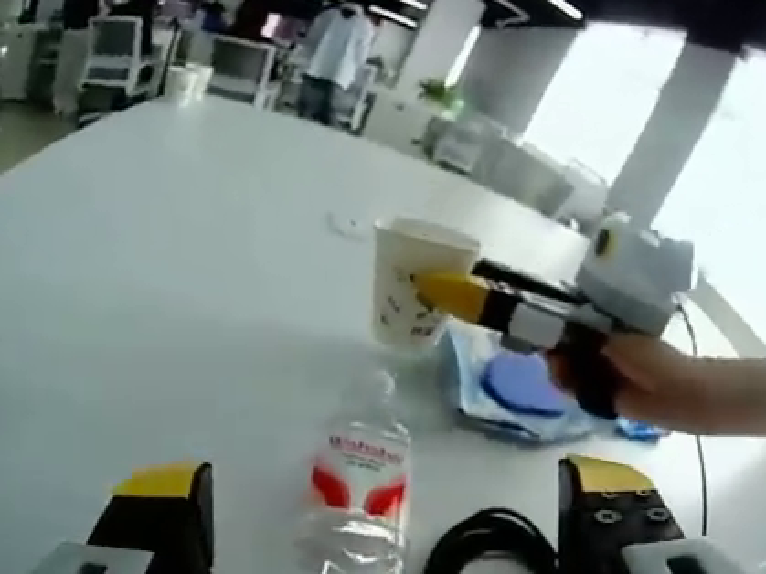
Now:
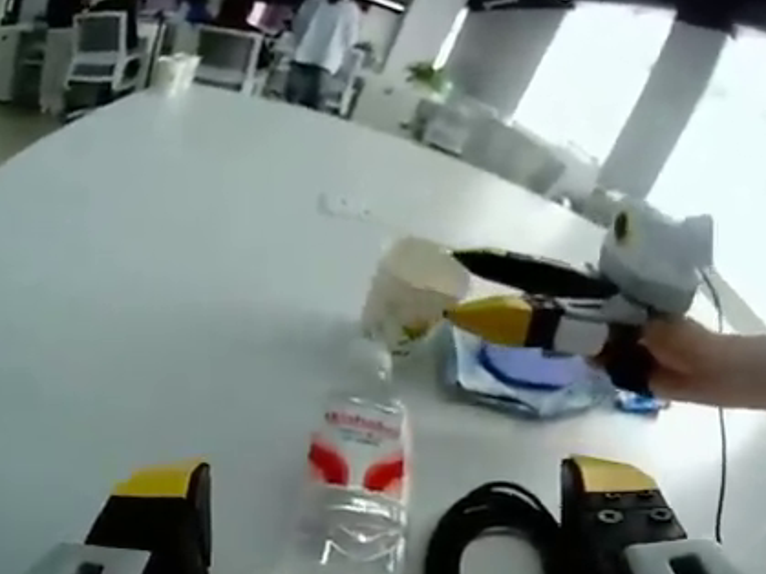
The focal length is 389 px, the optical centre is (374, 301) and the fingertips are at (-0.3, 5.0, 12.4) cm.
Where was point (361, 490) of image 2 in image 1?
[361, 513]
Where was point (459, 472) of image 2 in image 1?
[458, 498]
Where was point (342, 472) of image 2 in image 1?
[344, 496]
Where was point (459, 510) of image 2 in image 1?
[457, 534]
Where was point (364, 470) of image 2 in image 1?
[365, 495]
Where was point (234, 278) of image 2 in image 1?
[241, 294]
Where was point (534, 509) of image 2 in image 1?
[530, 534]
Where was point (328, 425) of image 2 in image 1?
[331, 448]
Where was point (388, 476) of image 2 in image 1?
[388, 500]
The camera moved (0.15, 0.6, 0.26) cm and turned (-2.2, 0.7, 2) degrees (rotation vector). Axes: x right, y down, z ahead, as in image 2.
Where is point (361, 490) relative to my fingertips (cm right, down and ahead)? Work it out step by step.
Match in image 1: (361, 513)
Lens distortion: too large to triangulate
Depth ≈ 15.1 cm
Right of the camera ≈ -0.6 cm
Down from the camera ≈ 8.0 cm
From the fingertips = (right, down, depth) − fingertips = (-0.6, 8.0, 15.1) − (-0.3, 5.0, 12.4) = (-0.3, 3.0, 2.7) cm
If I closed now, would that point be between the fingertips? no
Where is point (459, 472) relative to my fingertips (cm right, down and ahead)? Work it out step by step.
Match in image 1: (458, 498)
Lens distortion: too large to triangulate
Depth ≈ 24.1 cm
Right of the camera ≈ 5.8 cm
Down from the camera ≈ 11.6 cm
From the fingertips = (right, down, depth) − fingertips = (5.8, 11.6, 24.1) − (-0.3, 5.0, 12.4) = (6.1, 6.6, 11.7) cm
If I closed now, would that point be between the fingertips? no
